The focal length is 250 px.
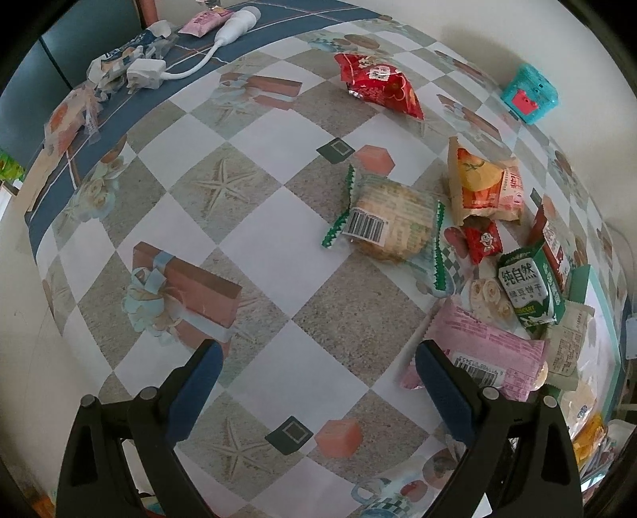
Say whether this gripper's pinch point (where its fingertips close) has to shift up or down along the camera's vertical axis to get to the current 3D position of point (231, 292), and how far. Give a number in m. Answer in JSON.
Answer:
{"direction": "up", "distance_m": 0.024}

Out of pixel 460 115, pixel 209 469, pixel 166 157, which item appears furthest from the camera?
pixel 460 115

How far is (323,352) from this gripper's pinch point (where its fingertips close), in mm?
17

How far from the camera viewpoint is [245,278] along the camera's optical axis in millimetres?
146

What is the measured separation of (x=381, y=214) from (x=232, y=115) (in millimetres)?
155

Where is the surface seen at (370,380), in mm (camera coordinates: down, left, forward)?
(66, -33, 141)

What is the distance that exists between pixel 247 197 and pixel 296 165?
0.141 ft

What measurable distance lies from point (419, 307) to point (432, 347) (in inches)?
2.47

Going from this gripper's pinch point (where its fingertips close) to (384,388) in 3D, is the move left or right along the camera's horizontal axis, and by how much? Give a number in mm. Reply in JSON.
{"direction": "right", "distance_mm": 43}

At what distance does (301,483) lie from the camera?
11.9cm

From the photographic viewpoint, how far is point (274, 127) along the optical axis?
17.1cm

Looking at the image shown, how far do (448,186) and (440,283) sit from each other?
92mm

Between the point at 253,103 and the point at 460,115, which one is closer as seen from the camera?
the point at 253,103

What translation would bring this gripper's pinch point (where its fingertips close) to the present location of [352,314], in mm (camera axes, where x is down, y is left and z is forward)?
(-10, -22, 18)

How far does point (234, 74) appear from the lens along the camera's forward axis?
0.184 metres

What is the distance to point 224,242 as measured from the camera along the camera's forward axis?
0.491 feet

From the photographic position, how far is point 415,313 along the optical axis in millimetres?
152

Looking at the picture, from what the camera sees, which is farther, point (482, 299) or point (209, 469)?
point (482, 299)

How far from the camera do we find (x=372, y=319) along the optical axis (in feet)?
0.488

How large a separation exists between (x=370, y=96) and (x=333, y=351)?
0.721 feet

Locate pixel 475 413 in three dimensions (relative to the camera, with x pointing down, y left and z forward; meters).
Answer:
(0.044, -0.050, 0.056)

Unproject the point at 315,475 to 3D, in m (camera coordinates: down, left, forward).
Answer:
(0.134, 0.002, 0.122)

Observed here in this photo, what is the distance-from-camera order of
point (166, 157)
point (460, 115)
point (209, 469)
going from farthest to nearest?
1. point (460, 115)
2. point (166, 157)
3. point (209, 469)

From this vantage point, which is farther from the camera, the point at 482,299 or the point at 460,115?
the point at 460,115

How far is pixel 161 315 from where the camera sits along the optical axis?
0.446 feet

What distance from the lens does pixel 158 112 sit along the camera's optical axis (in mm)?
168

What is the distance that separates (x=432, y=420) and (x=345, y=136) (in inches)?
8.92
